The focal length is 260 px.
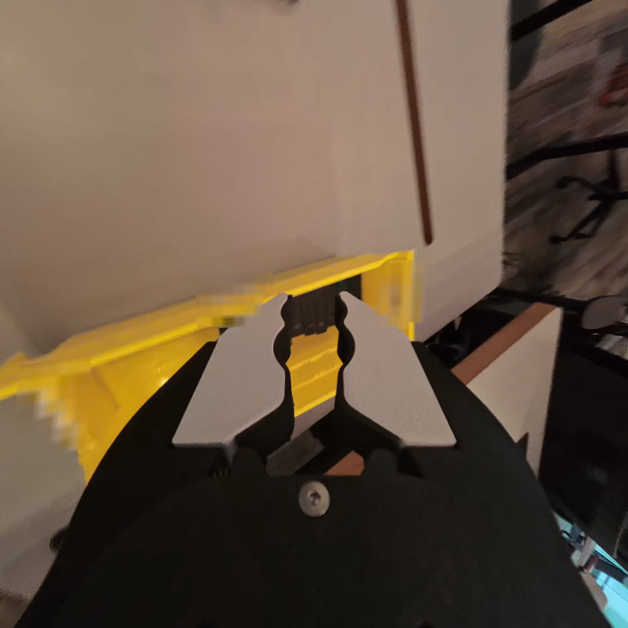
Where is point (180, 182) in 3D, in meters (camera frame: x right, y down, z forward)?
(-0.112, -0.110, 0.221)

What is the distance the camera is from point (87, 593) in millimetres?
39

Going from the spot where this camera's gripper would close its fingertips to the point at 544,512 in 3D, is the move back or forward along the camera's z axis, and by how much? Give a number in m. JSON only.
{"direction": "back", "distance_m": 0.093}

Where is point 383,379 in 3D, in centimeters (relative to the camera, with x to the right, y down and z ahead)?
(2.1, 2.0, 7.9)

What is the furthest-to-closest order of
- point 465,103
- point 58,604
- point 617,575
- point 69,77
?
point 617,575 > point 465,103 > point 69,77 > point 58,604

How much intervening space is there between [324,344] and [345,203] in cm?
16.0

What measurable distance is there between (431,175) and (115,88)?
0.332 m

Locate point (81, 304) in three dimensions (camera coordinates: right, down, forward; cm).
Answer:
(-18.9, -0.8, 21.5)

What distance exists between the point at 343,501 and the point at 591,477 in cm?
89.8

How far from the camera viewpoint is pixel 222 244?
9.87 inches

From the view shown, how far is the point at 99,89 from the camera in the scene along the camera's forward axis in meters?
0.183

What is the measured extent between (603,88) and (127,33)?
102.87 inches

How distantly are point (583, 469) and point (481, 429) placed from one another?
0.869 metres

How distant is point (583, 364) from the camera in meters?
0.632

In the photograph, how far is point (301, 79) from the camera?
0.238m

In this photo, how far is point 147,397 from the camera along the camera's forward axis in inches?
10.11

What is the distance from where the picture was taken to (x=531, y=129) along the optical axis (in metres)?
1.400

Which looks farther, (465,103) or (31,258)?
(465,103)

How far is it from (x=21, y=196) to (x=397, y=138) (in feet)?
1.123

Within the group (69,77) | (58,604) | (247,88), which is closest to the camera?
(58,604)

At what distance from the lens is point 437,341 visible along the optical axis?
0.623 metres

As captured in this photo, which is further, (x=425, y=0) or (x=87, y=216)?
(x=425, y=0)

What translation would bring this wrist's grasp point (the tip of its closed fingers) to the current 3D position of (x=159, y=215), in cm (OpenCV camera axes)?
(-13.0, -7.4, 7.7)

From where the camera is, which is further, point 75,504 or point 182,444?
point 75,504

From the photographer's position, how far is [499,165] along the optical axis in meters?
0.394

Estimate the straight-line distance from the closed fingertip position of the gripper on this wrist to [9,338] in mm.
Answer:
240

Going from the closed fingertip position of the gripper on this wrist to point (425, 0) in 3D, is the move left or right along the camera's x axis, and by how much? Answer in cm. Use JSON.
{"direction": "right", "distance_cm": 11.3}
